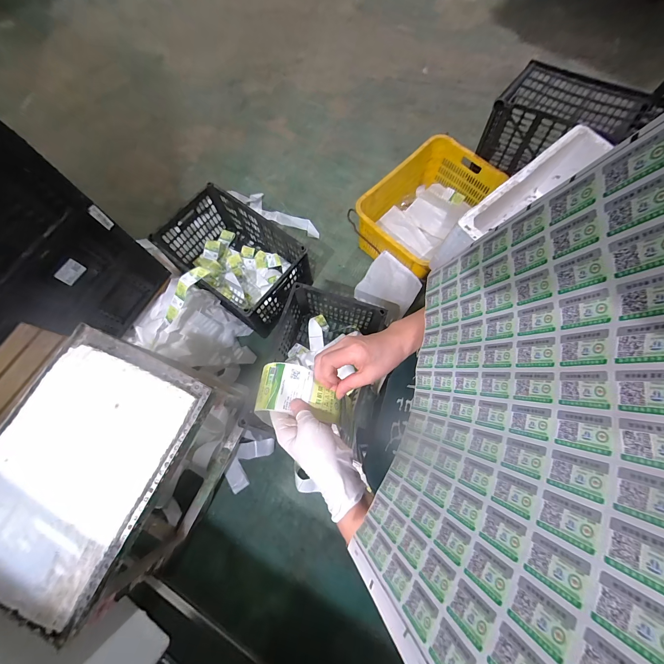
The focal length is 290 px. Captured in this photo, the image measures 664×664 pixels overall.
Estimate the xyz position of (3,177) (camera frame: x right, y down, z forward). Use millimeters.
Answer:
(-733, -345, 651)

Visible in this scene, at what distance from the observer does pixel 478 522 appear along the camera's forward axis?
16.7 centimetres

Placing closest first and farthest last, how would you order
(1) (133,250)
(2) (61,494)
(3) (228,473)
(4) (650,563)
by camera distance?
(4) (650,563) → (2) (61,494) → (1) (133,250) → (3) (228,473)

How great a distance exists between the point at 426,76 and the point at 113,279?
218.5cm

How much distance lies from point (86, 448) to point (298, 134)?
173.7 centimetres

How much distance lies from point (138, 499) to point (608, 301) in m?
0.840

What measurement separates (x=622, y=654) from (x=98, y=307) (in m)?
1.324

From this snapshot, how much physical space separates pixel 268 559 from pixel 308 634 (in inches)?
10.16

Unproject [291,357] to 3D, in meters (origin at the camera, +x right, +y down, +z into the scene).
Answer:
(-0.169, 0.109, 1.225)

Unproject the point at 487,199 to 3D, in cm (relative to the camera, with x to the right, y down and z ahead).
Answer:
(43.5, -37.1, 81.8)

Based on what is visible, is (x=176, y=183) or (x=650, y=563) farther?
(x=176, y=183)

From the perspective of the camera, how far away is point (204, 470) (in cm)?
107.8

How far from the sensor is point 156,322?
125.2 centimetres

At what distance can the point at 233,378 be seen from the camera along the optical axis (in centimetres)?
125.7

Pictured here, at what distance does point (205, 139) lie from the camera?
1.710m

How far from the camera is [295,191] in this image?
1.599 m

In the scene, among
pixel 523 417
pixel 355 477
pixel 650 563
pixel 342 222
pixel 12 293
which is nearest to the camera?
pixel 650 563

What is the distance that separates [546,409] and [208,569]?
1442 mm

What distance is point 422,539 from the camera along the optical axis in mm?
192

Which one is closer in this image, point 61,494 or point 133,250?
point 61,494

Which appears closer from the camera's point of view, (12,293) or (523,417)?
(523,417)

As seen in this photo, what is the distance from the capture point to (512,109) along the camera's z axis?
44.52 inches

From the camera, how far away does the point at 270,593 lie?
3.725ft
